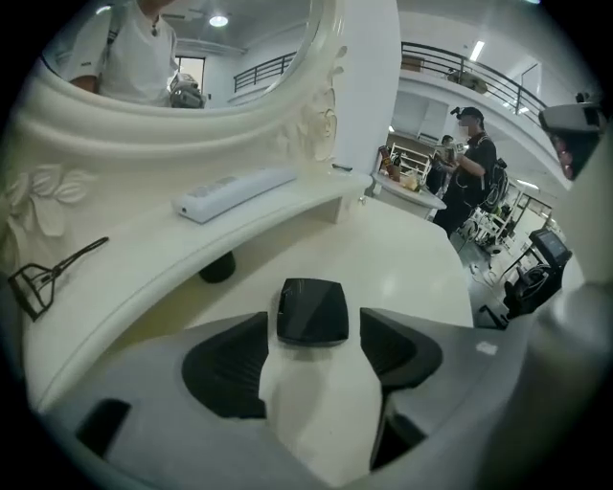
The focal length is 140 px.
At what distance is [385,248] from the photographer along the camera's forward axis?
260 mm

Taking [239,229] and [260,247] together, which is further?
[260,247]

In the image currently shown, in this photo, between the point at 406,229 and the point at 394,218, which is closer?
the point at 406,229

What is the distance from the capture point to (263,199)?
0.473ft

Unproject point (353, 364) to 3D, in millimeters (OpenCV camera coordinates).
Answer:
(40, 113, 108)

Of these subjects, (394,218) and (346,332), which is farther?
(394,218)

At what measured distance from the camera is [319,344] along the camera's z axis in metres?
0.113

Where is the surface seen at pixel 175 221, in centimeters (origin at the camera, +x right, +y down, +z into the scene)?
(-11.1, -1.8, 9.4)

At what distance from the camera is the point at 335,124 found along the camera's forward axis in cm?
31.0

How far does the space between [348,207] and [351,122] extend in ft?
1.111

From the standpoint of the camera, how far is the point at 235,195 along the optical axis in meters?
0.119

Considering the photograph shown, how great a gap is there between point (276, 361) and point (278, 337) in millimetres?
23

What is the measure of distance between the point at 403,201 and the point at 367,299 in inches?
33.31

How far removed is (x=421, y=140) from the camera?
3.177 metres

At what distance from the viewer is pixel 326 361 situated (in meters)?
0.110

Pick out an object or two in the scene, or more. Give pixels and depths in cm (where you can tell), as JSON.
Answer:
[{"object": "eyelash curler", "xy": [48, 273]}, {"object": "black compact", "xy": [311, 312], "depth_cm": 12.9}, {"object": "raised shelf", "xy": [144, 251]}]

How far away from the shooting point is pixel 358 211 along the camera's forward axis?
0.384 meters

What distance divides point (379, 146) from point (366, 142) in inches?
23.50
